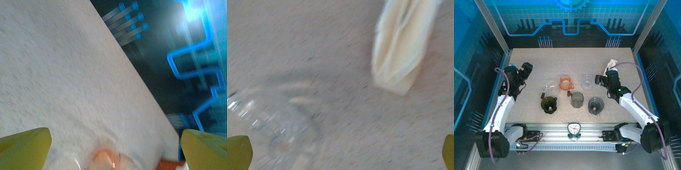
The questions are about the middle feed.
[INFO] measured depth of the coffee filter at pixel [409, 27]: 21.1 centimeters
[INFO] Camera frame vertical offset sign from the gripper axis for the coffee filter at pixel [409, 27]: Up
[INFO] the coffee filter at pixel [409, 27] lateral offset from jaws: 7.0 centimeters right
